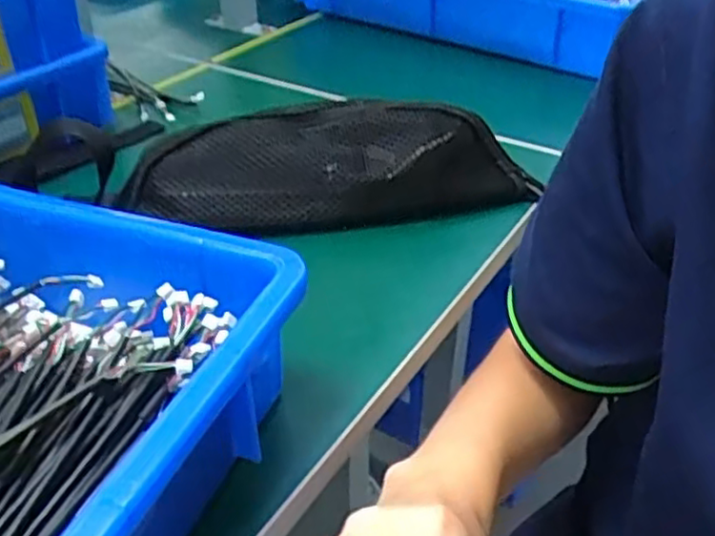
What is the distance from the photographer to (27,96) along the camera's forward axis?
1.786 feet

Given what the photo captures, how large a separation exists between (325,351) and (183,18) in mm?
621

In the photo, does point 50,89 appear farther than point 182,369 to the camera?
Yes

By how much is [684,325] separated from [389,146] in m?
0.253

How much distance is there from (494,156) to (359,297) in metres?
0.151

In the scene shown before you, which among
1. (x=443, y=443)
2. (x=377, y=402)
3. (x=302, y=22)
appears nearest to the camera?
(x=443, y=443)

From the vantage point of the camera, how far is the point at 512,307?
37.2cm

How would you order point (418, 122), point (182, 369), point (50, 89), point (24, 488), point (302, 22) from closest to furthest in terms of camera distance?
point (24, 488) < point (182, 369) < point (418, 122) < point (50, 89) < point (302, 22)

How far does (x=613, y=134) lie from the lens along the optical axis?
0.283 meters

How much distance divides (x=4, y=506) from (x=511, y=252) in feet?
1.096

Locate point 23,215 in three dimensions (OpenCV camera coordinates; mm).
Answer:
(-174, -28, 358)

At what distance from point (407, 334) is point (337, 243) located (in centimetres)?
9.8

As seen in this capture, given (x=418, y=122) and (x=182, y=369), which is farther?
(x=418, y=122)

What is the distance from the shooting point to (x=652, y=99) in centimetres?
26.0

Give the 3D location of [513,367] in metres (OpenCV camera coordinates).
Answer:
(0.084, 0.054, 0.373)

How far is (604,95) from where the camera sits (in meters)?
0.280

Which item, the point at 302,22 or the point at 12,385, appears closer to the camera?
the point at 12,385

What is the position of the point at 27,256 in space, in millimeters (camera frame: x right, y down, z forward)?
(-173, -6, 360)

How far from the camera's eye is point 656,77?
0.255 meters

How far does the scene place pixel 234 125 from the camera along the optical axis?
1.529ft

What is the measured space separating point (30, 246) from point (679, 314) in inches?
12.20

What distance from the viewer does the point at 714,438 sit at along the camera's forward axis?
26.6cm

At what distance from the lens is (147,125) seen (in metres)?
0.627
